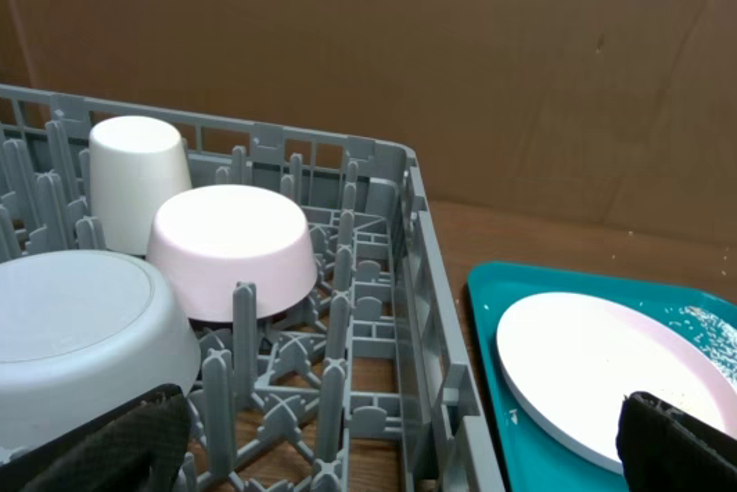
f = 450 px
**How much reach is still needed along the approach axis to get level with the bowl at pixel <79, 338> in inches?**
3.4 inches

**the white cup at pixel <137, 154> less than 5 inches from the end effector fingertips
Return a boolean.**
false

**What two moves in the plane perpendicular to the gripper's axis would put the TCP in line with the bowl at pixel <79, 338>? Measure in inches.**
left by 5.6 inches; down by 1.9 inches

